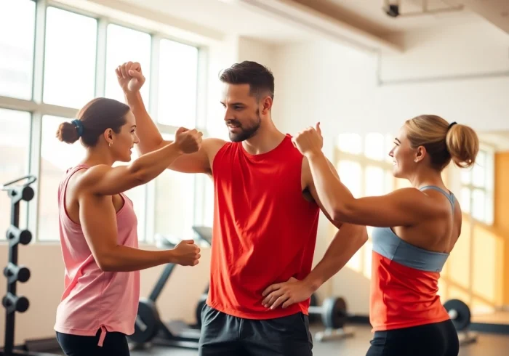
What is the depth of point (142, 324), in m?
6.03
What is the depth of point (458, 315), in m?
6.86
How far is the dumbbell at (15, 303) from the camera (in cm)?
496.5
